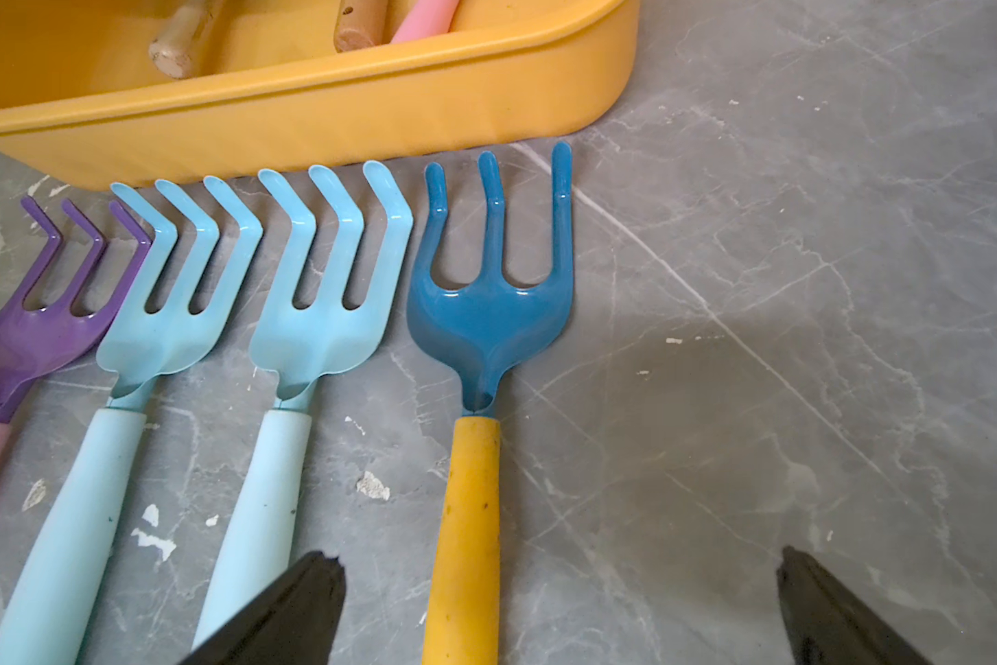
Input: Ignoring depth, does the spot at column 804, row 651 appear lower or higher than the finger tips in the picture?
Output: In the picture, the spot at column 804, row 651 appears lower than the finger tips.
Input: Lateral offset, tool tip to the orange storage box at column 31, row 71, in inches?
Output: That's 11.2 inches left.
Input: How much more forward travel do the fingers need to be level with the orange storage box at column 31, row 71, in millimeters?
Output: 217 millimeters more.
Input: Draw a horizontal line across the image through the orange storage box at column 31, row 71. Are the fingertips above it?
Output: No.
